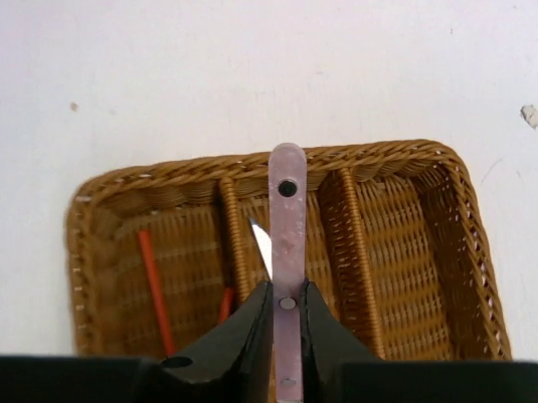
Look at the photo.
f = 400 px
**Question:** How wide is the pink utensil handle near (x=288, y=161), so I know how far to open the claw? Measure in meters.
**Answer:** 0.011

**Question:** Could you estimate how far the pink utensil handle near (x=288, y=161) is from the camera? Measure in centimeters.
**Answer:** 11.9

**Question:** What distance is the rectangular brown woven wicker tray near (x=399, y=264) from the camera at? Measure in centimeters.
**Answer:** 34.6

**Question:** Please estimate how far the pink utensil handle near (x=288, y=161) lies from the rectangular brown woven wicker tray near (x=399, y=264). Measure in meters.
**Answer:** 0.248

